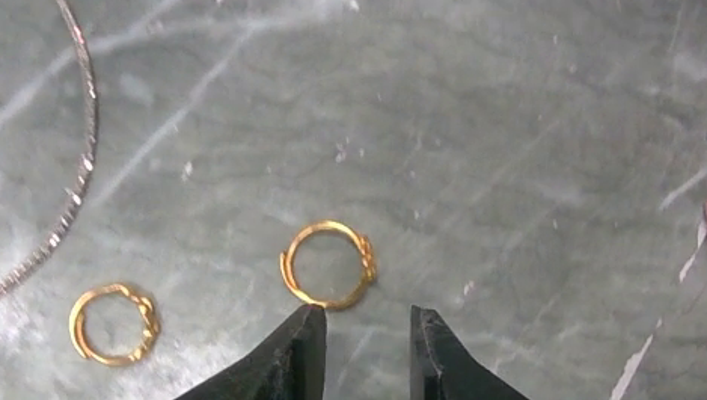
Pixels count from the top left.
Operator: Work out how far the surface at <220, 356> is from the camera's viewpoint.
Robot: 16.6 centimetres.
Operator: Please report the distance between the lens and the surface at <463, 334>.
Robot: 16.4 centimetres.
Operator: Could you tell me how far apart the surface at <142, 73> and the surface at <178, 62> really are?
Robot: 0.9 centimetres.
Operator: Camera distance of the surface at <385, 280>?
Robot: 16.5 centimetres.
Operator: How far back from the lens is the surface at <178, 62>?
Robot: 16.5 centimetres.
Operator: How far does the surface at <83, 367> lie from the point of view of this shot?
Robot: 16.7 centimetres.
